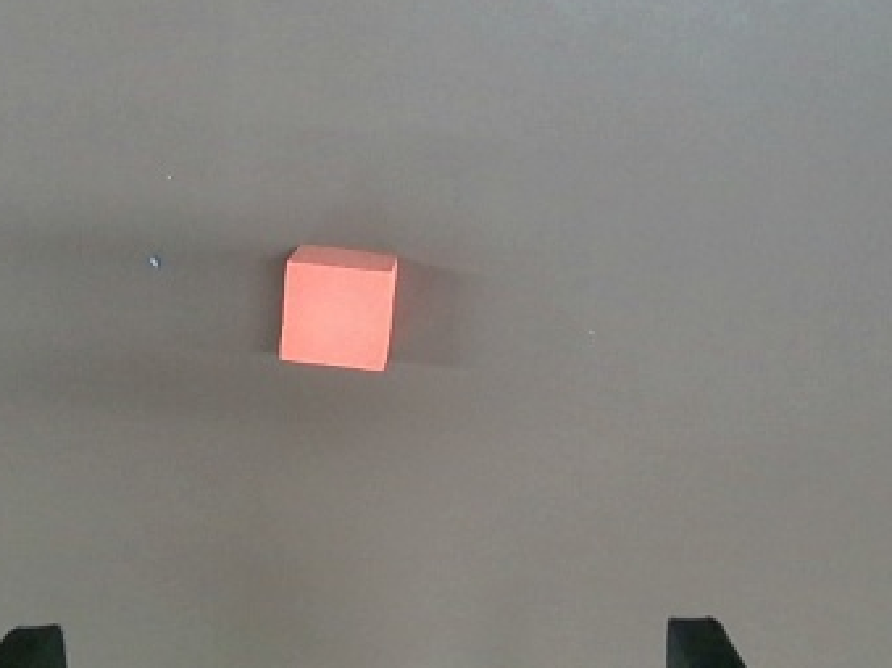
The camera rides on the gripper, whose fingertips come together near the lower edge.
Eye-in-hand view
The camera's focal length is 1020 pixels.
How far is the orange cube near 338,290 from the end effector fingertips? ~43.2 centimetres.
